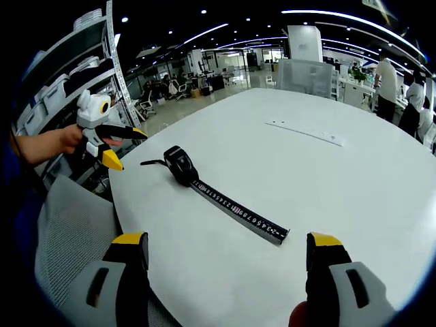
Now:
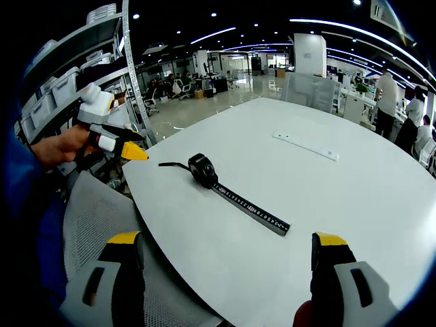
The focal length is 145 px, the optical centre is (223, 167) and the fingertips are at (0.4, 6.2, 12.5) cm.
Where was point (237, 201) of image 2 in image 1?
[219, 200]
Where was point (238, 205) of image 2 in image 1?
[220, 205]
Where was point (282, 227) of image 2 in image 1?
[276, 232]
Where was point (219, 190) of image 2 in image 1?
[199, 188]
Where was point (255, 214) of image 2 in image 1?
[241, 217]
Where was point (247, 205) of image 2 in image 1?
[231, 205]
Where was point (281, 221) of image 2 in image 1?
[274, 225]
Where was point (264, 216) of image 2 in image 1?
[251, 218]
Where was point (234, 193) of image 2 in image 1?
[215, 190]
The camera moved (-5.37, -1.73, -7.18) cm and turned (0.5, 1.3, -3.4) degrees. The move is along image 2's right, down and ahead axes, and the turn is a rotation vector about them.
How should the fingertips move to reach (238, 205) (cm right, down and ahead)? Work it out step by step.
In image 1: (220, 205)
Lens distortion: small
Without the rotation = (220, 205) rotated by (-0.5, -1.3, 3.4) degrees = (214, 206)
Parallax in x = 214 - 238 = -24 px
Pixels from centre = 214 - 223 = -9 px
Depth = (focal length · move right - pixels from centre · move ahead) / parallax = (145 · (-5.37) - (-9) · (-7.18)) / (-24) = (-778.65 - 64.62) / (-24) = -843.27 / (-24) = 35.1 cm
Right of the camera ≈ 3.7 cm
Down from the camera ≈ 9.5 cm
From the fingertips = (right, down, depth) - fingertips = (3.7, 9.5, 35.1) - (0.4, 6.2, 12.5) = (3.3, 3.3, 22.6) cm
Between the fingers? no
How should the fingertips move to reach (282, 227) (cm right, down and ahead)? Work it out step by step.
In image 1: (276, 232)
Lens distortion: too large to triangulate
Depth by eye ≈ 27.3 cm
Right of the camera ≈ 12.7 cm
Down from the camera ≈ 12.9 cm
From the fingertips = (right, down, depth) - fingertips = (12.7, 12.9, 27.3) - (0.4, 6.2, 12.5) = (12.3, 6.7, 14.8) cm
Between the fingers? no
